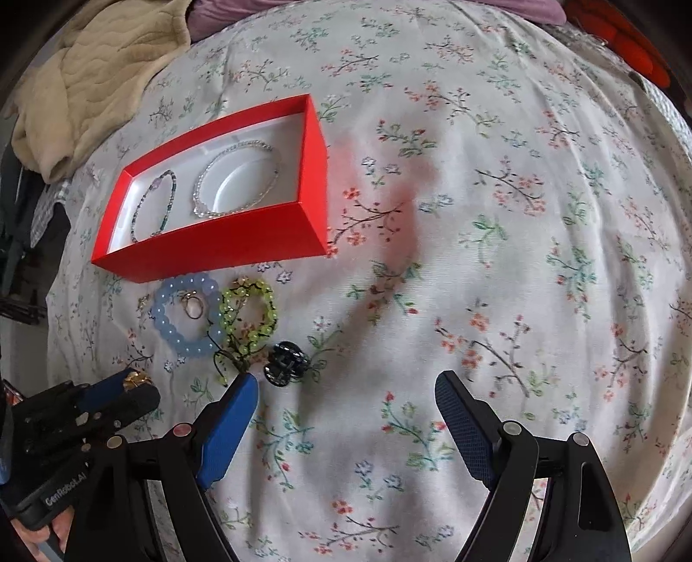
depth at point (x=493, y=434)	0.067 metres
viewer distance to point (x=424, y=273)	0.140 metres
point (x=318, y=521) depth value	0.121 metres
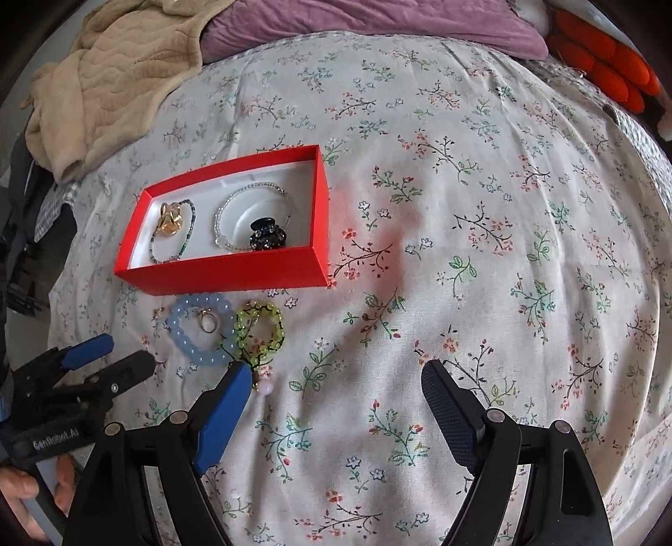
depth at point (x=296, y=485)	0.143 metres
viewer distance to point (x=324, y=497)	0.138 metres
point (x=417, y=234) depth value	0.188 metres
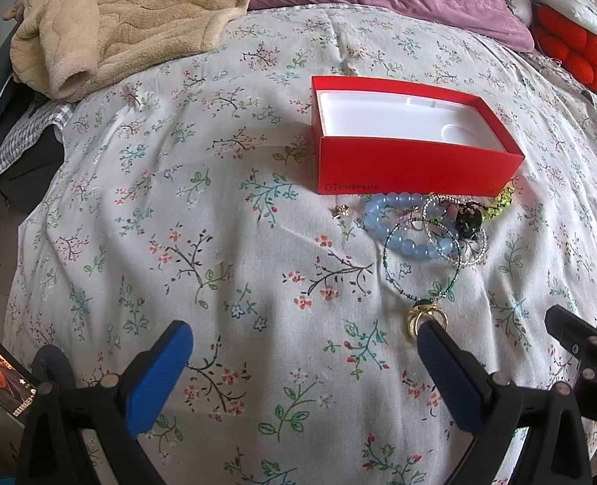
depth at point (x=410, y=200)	0.203 metres
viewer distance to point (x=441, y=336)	0.086 metres
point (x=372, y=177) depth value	0.193 metres
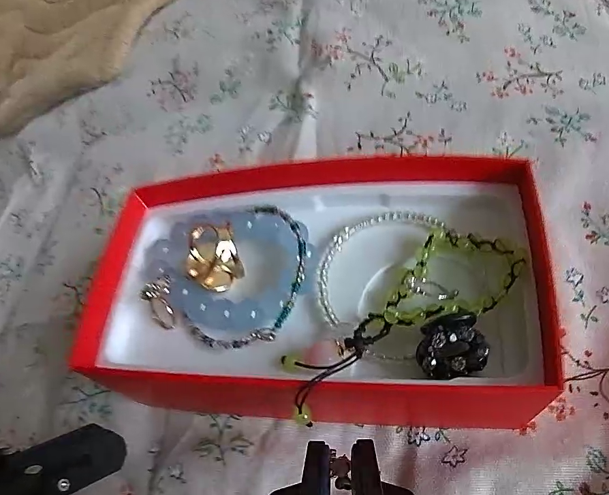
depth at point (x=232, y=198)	0.188 metres
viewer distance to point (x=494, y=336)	0.126 metres
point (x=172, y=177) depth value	0.269 metres
